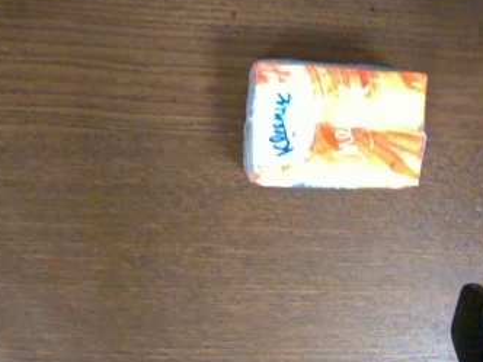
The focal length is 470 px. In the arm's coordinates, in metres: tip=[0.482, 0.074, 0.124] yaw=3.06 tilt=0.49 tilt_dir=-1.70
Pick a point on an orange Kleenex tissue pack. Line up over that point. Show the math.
Orange Kleenex tissue pack: at (333, 115)
Going straight down, the gripper lands at: (213, 227)
Error right in the image ≈ 0.049 m
Error up in the image ≈ 0.051 m
Image right, in the arm's axes = (cos(yaw), sin(yaw)) = (cos(3.06), sin(3.06)) = (-0.997, 0.082)
Image up, in the arm's axes = (-sin(yaw), cos(yaw)) = (-0.082, -0.997)
Move = error right × image right + error up × image up = 0.049 × (-0.997, 0.082) + 0.051 × (-0.082, -0.997) = (-0.053, -0.047) m
Target = tip + move = (0.482, 0.074) + (-0.053, -0.047) = (0.429, 0.027) m
Length of the move = √((-0.053)² + (-0.047)²) = 0.071 m
Lined up before the move (within 0.02 m)? 0.071 ≥ 0.02, so no
